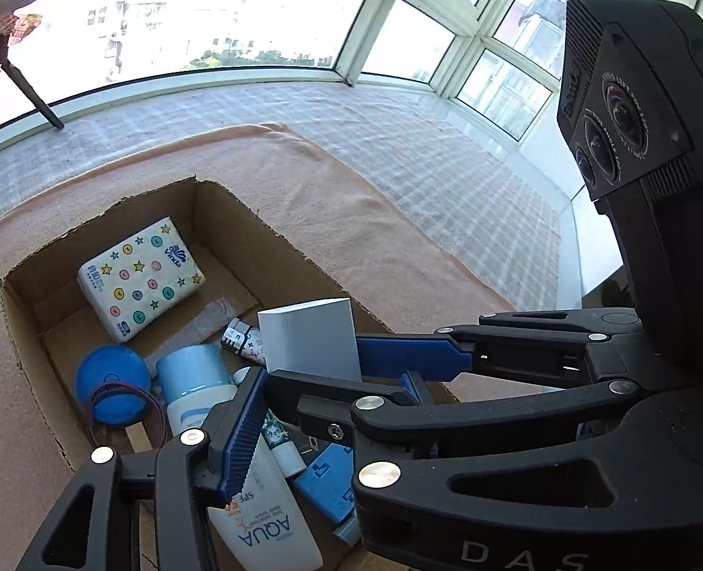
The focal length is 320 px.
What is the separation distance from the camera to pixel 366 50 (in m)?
0.705

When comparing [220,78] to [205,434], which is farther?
[220,78]

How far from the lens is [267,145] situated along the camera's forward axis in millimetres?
396

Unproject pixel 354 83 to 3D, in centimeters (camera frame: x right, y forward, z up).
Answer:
(1.6, 77.9, 57.1)

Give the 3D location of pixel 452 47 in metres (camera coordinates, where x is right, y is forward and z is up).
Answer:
(0.461, 1.085, 1.049)

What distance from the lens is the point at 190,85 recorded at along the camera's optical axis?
435 mm

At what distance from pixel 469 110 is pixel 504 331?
59.46 inches

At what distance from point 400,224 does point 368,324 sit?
216 millimetres

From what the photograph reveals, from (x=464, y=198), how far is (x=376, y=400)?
1.828 feet

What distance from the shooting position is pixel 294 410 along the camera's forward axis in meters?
0.098

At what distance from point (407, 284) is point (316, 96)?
512 mm

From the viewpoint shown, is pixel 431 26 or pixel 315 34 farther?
pixel 431 26

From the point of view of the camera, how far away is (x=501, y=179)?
2.529ft

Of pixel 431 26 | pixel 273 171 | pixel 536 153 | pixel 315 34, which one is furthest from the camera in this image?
pixel 536 153

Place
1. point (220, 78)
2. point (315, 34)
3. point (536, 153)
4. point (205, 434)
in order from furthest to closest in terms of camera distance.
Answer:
point (536, 153)
point (315, 34)
point (220, 78)
point (205, 434)

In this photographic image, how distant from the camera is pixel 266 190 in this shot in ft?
1.107

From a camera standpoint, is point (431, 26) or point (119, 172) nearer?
point (119, 172)

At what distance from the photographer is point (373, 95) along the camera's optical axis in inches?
31.57

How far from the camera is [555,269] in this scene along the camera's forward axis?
56.5cm

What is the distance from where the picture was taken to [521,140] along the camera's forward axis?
1212 mm

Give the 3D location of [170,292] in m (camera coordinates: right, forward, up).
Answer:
(-0.116, 0.184, -0.004)

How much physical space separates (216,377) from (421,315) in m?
0.209

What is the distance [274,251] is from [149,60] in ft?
1.557
